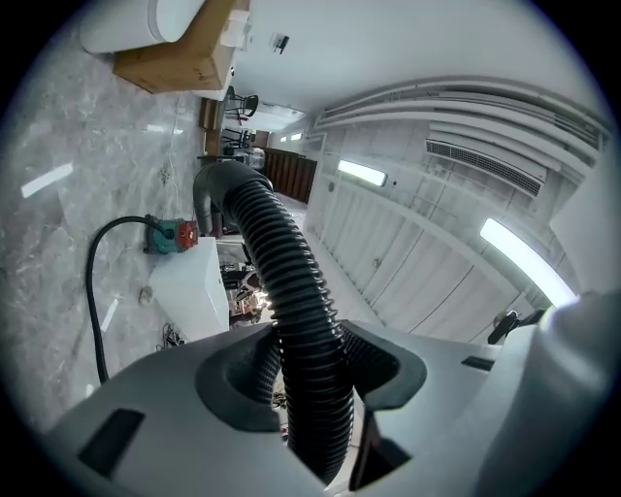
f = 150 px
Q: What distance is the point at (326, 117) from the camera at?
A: approx. 2.76 m
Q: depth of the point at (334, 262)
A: approx. 3.31 m
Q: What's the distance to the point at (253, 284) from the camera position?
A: approx. 2.67 m
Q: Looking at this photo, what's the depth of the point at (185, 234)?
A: approx. 1.07 m
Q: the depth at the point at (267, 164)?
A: approx. 4.46 m
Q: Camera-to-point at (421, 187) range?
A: approx. 1.52 m
